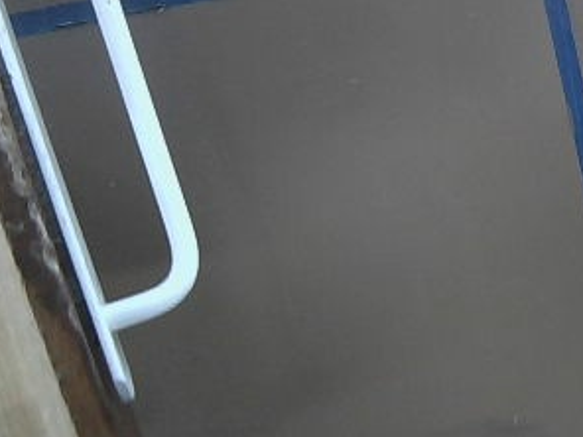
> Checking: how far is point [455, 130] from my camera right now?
15.7 inches
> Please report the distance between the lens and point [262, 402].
15.8 inches
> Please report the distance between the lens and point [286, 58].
15.7 inches
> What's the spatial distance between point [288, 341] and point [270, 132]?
3.6 inches
